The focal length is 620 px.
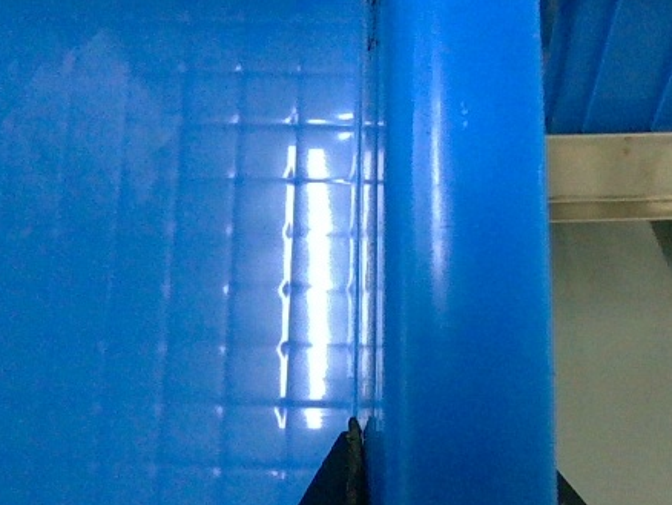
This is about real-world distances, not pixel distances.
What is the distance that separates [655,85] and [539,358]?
1.862 ft

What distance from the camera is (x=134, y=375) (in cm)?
21.3

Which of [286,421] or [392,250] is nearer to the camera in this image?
[392,250]

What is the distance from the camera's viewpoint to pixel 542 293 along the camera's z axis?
0.06 m

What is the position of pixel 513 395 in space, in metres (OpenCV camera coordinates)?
(0.018, 0.015, 0.062)

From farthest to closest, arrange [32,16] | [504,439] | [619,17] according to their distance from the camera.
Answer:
[619,17] → [32,16] → [504,439]

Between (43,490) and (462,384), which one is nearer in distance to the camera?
(462,384)

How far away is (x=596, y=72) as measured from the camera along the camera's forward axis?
0.53 meters

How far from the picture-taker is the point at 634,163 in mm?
588

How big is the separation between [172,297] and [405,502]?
0.565ft

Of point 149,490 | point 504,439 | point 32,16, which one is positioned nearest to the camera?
point 504,439

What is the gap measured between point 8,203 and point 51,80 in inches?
2.03

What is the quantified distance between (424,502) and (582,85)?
1.818 feet

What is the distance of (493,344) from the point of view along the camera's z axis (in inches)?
2.48

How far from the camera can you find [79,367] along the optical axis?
0.704 feet

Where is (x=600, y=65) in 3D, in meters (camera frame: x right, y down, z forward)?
(0.226, -0.159, 0.526)

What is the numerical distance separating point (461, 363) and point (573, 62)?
53.1 centimetres

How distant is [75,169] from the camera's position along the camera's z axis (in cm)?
23.6

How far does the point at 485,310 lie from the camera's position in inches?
2.51

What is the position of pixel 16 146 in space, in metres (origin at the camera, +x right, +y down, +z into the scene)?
(-0.120, -0.039, 0.240)

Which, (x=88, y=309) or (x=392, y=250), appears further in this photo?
(x=88, y=309)

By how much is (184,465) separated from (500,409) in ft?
0.54

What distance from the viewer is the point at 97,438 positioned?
0.20m
